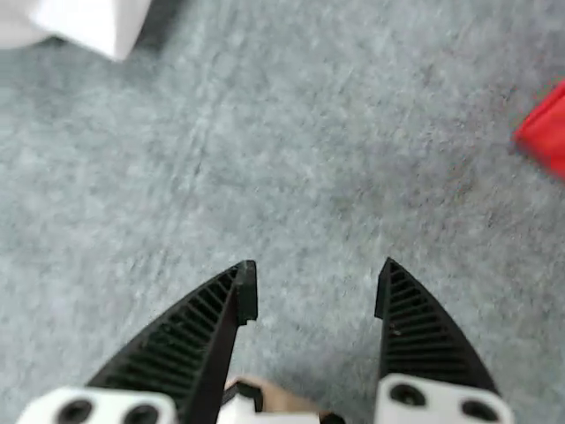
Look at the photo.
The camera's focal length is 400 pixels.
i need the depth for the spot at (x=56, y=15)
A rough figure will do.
approximately 0.16 metres
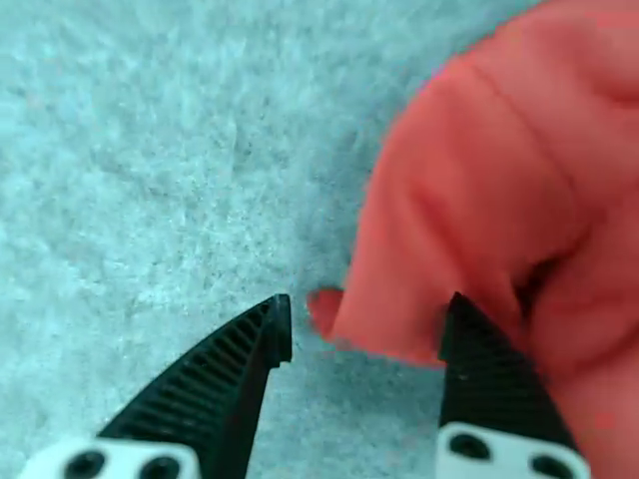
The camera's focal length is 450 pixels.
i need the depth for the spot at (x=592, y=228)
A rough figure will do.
approximately 0.12 metres
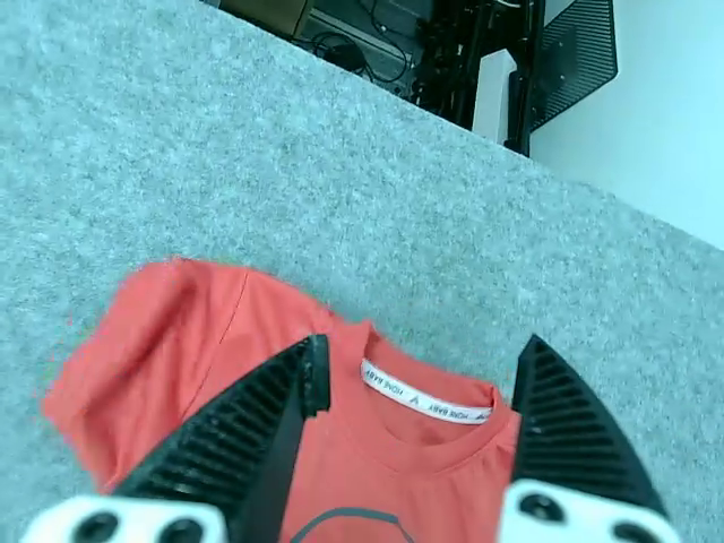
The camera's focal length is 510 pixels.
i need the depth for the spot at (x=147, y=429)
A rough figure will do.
approximately 0.29 metres
